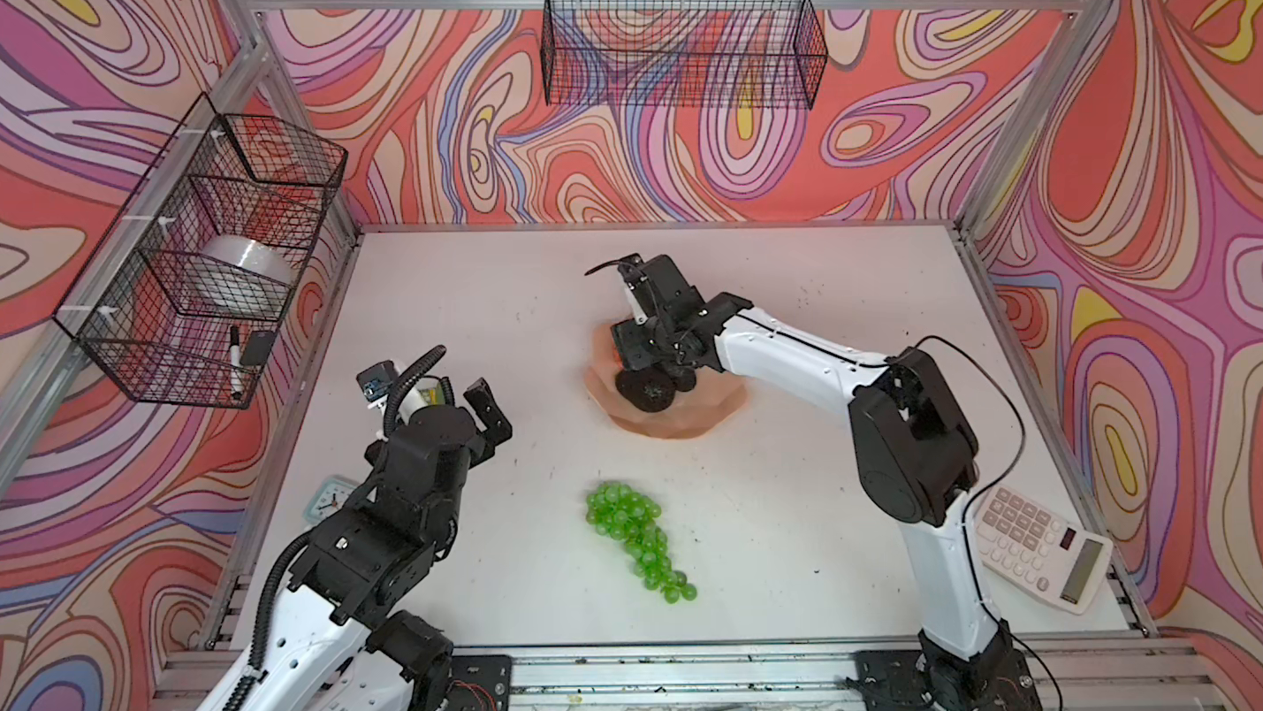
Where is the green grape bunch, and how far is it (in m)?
(618, 511), 0.835 m
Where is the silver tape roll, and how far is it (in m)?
(228, 273), 0.708 m
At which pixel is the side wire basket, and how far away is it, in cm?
(191, 286), 72.5 cm
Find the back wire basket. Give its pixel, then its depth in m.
(721, 33), 1.000 m
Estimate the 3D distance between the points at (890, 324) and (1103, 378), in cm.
30.7
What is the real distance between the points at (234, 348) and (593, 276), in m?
0.420
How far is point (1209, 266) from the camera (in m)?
0.754
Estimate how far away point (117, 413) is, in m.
0.711
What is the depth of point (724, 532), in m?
0.876
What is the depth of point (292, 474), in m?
0.920
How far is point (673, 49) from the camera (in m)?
1.013
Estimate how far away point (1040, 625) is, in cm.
80.9
